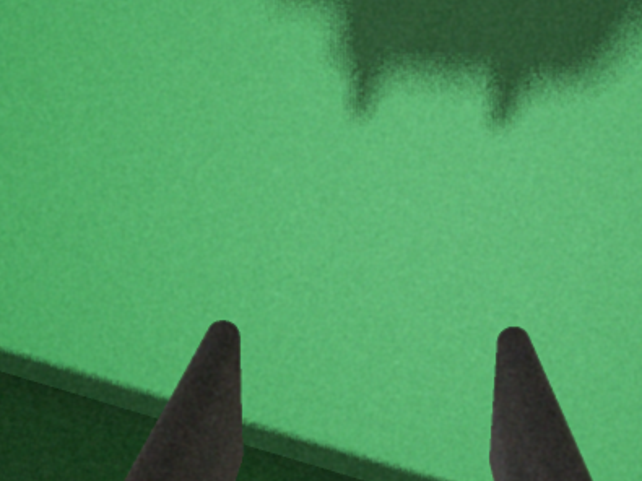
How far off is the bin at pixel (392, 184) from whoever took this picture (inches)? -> 9.6
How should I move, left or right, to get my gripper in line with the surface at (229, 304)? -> left
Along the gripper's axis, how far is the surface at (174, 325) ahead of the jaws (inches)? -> 5.9
